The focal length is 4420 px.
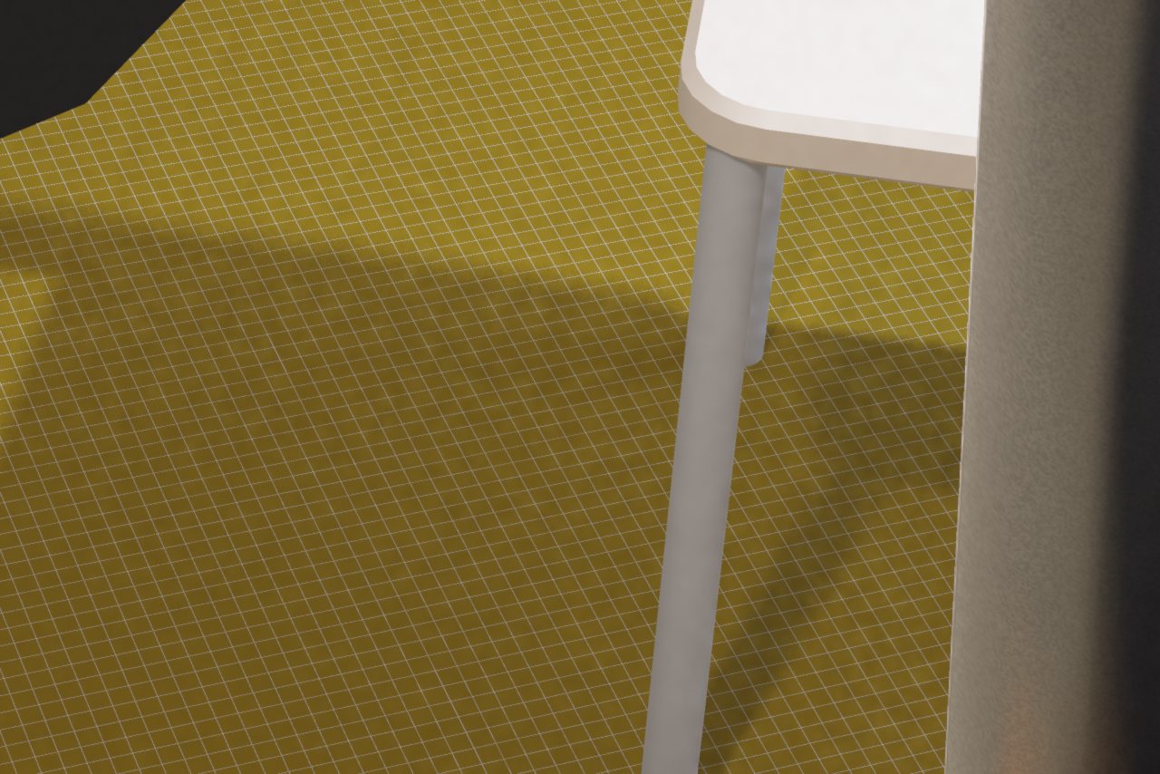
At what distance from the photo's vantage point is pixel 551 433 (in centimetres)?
245.6

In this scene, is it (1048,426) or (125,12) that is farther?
(1048,426)

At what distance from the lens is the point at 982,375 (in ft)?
2.216

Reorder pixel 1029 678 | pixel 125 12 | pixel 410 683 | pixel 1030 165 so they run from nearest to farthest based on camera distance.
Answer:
pixel 125 12
pixel 1030 165
pixel 1029 678
pixel 410 683

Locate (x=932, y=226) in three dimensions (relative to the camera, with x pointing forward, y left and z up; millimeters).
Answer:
(2622, -209, 95)

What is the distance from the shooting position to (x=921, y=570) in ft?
7.838

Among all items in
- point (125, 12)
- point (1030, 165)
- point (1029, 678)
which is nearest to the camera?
point (125, 12)

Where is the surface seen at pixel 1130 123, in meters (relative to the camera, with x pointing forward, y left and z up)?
(0.616, -0.077, 0.037)

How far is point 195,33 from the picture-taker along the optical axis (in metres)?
2.722

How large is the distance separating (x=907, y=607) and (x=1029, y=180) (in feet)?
5.702

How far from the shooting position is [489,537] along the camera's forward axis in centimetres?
238.7

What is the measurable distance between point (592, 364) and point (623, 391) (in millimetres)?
28

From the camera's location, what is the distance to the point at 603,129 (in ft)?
8.775

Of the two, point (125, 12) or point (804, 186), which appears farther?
point (804, 186)

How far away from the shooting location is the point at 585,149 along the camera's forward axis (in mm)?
2658

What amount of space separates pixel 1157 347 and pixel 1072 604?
56 mm

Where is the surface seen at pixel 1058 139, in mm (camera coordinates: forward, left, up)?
(628, -68, 35)

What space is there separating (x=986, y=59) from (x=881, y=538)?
69.82 inches

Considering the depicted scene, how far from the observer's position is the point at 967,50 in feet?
6.456

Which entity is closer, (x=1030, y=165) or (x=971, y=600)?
(x=1030, y=165)

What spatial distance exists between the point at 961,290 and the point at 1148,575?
1915mm

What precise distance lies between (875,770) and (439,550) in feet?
0.899

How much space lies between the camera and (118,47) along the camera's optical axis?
0.491 metres
